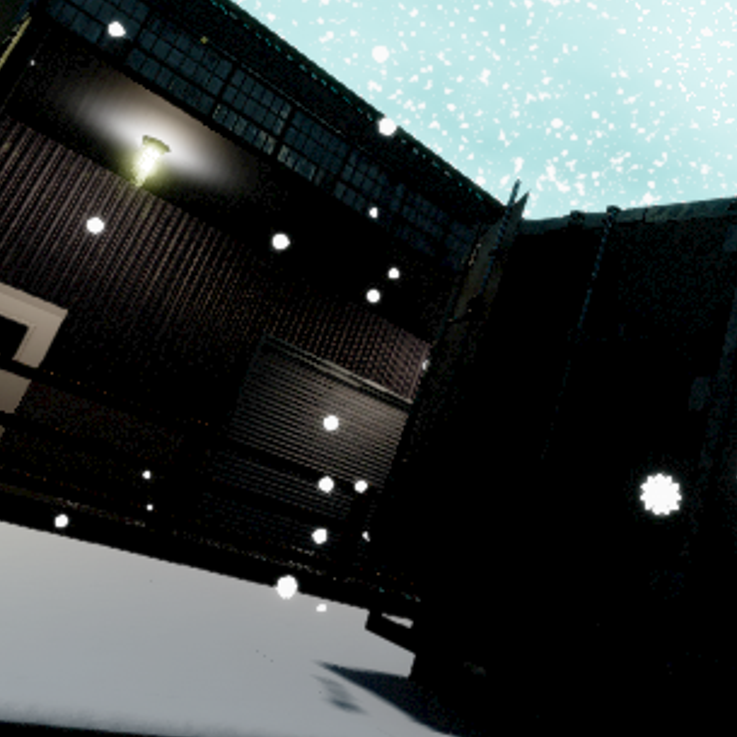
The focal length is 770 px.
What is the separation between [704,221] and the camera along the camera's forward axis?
4746 millimetres

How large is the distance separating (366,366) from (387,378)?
2.05ft

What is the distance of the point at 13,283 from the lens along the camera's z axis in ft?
42.7

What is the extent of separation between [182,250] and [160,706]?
1154 centimetres

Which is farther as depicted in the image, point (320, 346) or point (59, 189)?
point (320, 346)

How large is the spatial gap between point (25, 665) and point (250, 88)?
10833mm

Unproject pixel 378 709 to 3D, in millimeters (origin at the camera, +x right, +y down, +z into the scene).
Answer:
(110, 2021, 5067)

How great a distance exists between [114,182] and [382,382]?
6.62 metres

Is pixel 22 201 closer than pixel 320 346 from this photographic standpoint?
Yes

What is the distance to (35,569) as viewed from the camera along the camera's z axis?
6.30 meters

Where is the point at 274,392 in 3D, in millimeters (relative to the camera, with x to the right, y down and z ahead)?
(-1730, 336, 15891)

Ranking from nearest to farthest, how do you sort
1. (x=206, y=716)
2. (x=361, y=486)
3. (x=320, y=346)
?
(x=206, y=716)
(x=361, y=486)
(x=320, y=346)

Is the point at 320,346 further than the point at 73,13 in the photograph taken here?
Yes

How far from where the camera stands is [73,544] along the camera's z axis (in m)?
8.19

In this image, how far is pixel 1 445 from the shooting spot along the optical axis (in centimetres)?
1314

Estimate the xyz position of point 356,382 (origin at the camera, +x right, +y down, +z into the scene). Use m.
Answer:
(-0.15, 0.18, 17.04)

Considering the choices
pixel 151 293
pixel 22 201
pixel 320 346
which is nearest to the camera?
pixel 22 201

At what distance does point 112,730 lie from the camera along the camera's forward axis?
3.45 metres

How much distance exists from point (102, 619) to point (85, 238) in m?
9.54

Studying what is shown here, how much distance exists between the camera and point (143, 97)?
33.3 ft

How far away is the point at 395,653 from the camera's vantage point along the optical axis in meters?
7.56

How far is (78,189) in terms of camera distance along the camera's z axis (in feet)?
44.0

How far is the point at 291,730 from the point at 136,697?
722 mm
